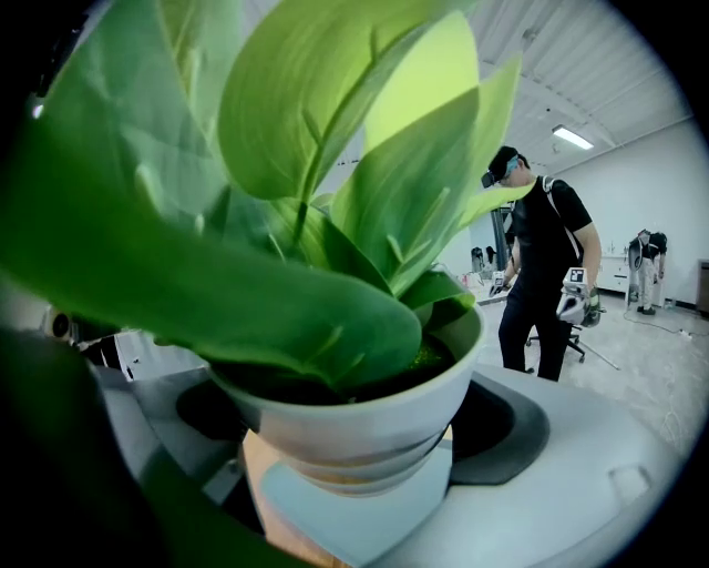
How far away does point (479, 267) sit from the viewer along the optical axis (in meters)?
3.071

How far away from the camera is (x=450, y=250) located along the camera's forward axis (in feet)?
9.794

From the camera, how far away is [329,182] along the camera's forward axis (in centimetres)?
283.1

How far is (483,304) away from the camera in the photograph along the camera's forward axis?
2.810 m

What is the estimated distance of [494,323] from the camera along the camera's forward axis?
2.044m

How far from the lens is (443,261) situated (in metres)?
3.022

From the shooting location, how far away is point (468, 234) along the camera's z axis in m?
2.915

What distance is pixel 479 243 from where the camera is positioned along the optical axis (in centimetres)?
300.5

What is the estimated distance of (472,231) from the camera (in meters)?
2.965
